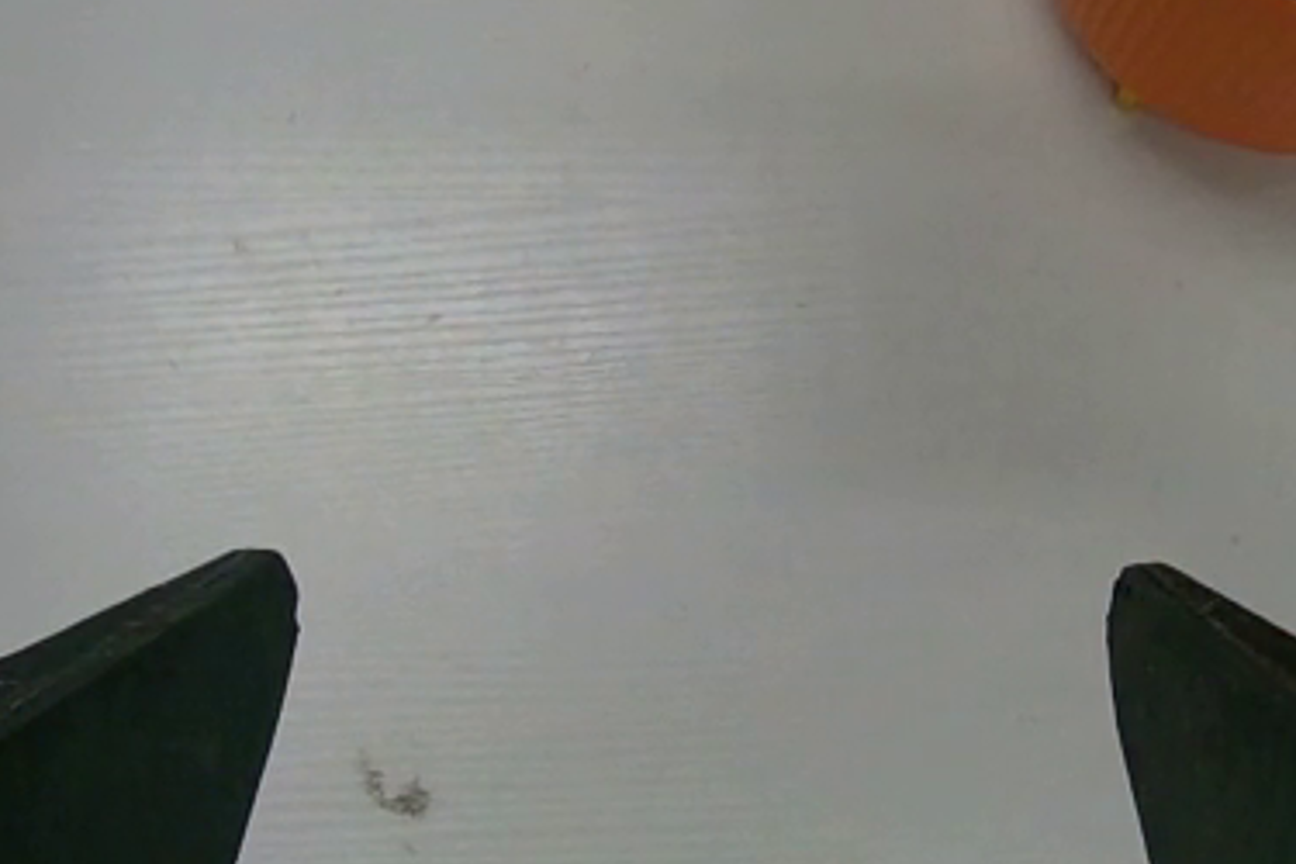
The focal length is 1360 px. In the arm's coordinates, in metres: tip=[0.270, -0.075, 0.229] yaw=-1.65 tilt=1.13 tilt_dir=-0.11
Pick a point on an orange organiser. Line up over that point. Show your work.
Orange organiser: pixel (1197, 43)
Going straight down, the gripper lands at: (664, 689)
Error right in the picture: about 0.129 m
Error up in the picture: about 0.157 m
Picture right, in the arm's axes = (cos(yaw), sin(yaw)) = (cos(-1.65), sin(-1.65)) = (-0.079, -0.997)
Picture up, in the arm's axes = (-sin(yaw), cos(yaw)) = (0.997, -0.079)
Move = error right * picture right + error up * picture up = 0.129 * (-0.079, -0.997) + 0.157 * (0.997, -0.079) = (0.146, -0.141) m
Goal = tip + move = (0.270, -0.075) + (0.146, -0.141) = (0.416, -0.216) m
Distance to move = sqrt(0.146^2 + (-0.141)^2) = 0.203 m
Lined up before the move (within 0.02 m)? 0.203 >= 0.02, so no
